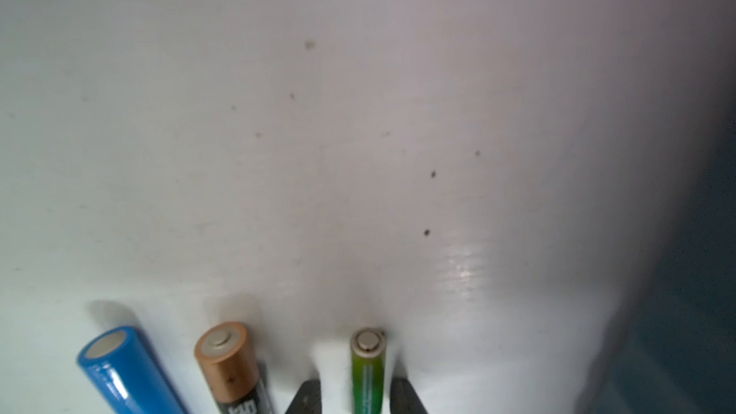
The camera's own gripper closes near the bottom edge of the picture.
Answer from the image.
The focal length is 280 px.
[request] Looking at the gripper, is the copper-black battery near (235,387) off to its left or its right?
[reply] Left.
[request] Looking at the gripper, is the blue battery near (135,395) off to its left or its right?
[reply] Left.
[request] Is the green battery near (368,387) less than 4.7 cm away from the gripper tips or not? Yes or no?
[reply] Yes.
